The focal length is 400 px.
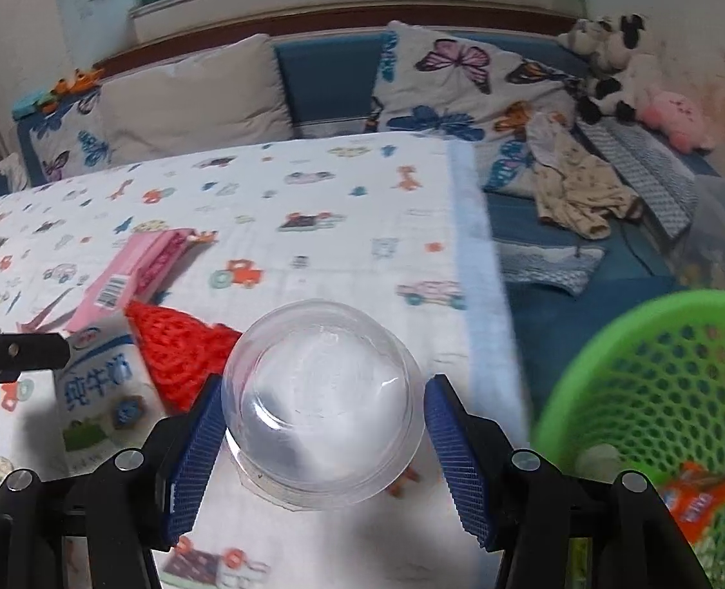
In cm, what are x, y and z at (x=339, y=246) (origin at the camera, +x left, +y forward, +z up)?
(1.8, 32.5, 3.9)

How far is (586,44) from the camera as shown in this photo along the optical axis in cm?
89.3

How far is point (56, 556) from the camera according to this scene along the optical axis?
48mm

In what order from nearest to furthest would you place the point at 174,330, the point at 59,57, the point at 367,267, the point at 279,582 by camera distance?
the point at 279,582 → the point at 174,330 → the point at 367,267 → the point at 59,57

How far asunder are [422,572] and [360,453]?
89 millimetres

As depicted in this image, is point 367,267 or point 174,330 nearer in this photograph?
point 174,330

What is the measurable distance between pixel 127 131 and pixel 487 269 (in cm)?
118.7

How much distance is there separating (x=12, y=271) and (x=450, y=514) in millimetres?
520

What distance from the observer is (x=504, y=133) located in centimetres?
93.4

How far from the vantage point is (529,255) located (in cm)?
75.5

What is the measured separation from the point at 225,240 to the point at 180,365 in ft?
0.581

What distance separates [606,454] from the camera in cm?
26.5

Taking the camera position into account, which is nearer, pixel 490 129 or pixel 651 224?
pixel 651 224

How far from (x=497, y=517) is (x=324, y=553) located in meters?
0.130

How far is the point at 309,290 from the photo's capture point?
289 millimetres

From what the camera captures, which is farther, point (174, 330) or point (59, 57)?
point (59, 57)

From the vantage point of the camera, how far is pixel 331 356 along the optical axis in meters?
0.130

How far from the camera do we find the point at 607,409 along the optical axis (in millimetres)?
251

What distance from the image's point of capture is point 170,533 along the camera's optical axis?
6.1cm

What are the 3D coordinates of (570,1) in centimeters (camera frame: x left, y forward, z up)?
(-86.3, 109.1, 113.6)

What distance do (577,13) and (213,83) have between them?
4.464ft

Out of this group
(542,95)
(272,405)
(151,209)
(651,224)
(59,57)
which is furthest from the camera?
(59,57)

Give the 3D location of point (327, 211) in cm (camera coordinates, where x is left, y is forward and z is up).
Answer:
(3.2, 36.6, 7.7)
